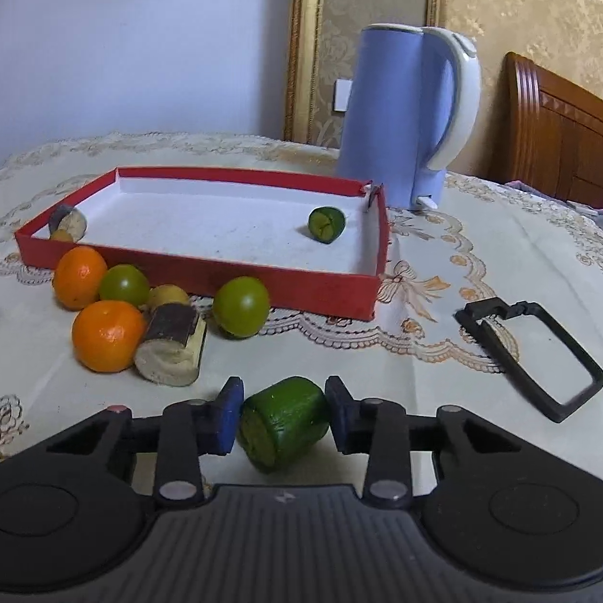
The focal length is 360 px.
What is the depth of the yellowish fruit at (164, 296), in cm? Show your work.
Physical size ≈ 2.4 cm
Edges: (148, 299), (186, 293)
Size in the image = √((186 − 148)² + (299 − 293)²) = 38 px
Distance = focal length × physical size ÷ size in the image = 360 × 2.4 ÷ 38 = 22.7 cm
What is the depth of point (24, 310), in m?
0.22
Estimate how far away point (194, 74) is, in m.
0.88
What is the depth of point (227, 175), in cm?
38.6
